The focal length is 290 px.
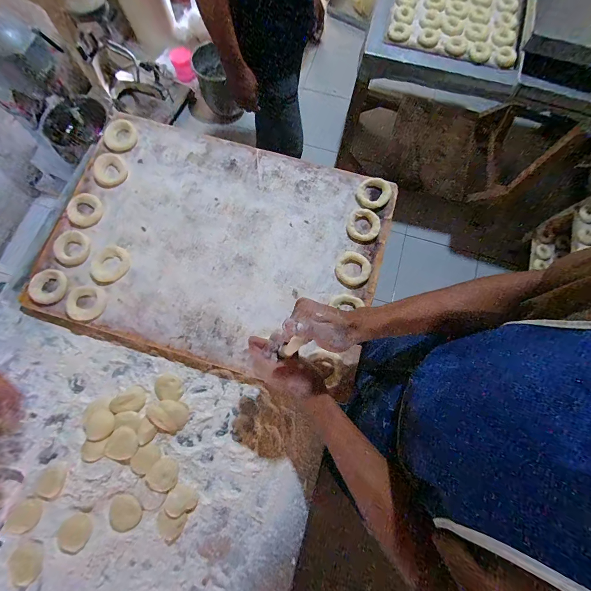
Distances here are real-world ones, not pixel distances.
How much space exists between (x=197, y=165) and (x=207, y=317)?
0.309m

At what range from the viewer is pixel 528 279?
14.25 inches

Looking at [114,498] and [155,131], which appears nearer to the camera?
[114,498]

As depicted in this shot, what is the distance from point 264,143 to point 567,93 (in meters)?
1.012

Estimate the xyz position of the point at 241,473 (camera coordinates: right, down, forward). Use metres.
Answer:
(-0.087, 0.283, 0.463)

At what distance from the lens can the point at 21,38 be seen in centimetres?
107.2

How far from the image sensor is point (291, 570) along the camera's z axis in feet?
1.421

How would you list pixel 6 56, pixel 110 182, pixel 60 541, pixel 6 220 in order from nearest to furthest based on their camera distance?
pixel 60 541 < pixel 110 182 < pixel 6 56 < pixel 6 220

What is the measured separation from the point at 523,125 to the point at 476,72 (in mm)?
309

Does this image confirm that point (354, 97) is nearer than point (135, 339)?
No

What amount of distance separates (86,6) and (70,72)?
32.9 cm

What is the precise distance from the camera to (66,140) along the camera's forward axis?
1.335m

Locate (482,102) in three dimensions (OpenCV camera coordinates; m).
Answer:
(0.650, -0.671, 1.010)

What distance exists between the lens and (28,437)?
0.478m

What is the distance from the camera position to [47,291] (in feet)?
1.676

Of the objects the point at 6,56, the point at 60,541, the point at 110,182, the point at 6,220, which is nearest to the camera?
the point at 60,541

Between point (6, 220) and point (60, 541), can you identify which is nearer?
point (60, 541)

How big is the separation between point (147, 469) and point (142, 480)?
0.054ft

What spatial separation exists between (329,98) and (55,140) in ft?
4.962

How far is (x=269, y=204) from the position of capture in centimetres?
55.3

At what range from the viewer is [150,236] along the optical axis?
539 millimetres

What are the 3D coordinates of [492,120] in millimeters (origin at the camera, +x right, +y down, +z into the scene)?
(742, -657, 1093)

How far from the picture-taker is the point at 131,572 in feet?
1.403
